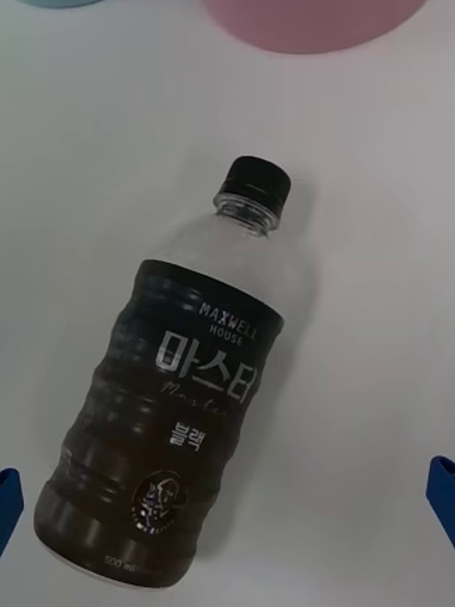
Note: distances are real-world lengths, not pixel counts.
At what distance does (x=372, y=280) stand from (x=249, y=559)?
0.478 ft

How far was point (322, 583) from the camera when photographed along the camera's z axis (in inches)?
9.54

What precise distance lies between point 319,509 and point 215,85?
0.24 metres

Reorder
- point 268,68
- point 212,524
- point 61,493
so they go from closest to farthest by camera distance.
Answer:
point 61,493 < point 212,524 < point 268,68

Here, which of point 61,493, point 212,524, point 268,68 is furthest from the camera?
point 268,68

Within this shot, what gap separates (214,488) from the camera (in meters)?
0.23

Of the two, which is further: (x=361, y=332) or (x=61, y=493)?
(x=361, y=332)

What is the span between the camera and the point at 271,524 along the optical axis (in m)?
0.25

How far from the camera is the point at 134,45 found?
0.34 m

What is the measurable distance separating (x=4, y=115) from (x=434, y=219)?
0.27 m

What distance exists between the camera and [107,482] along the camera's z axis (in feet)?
0.67

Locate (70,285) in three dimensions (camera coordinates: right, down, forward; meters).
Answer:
(-0.087, -0.010, 0.307)

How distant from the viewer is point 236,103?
316mm

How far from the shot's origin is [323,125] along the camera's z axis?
0.990ft

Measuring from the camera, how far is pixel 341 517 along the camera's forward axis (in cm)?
24.8

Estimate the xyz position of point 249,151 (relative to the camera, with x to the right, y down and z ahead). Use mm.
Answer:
(12, -84, 307)

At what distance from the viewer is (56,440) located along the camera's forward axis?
0.28 meters

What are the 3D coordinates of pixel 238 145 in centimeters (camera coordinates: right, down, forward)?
(0.6, -8.7, 30.9)

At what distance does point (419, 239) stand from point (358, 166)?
0.05 m

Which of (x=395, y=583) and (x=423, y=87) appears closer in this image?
(x=395, y=583)

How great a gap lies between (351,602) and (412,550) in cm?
3.5

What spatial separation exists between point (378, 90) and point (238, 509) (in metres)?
0.23

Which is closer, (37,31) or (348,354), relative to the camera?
(348,354)
